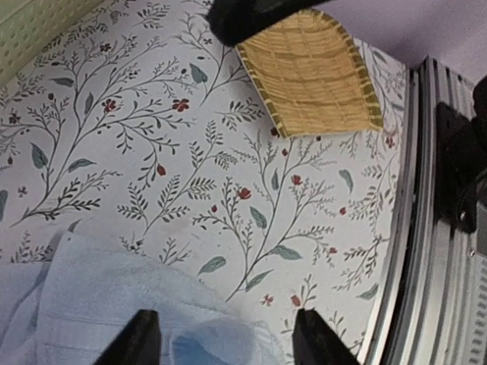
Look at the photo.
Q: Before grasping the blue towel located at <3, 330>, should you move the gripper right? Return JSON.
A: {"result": false}
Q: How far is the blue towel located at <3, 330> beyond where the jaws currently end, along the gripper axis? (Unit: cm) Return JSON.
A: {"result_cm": 6.2}
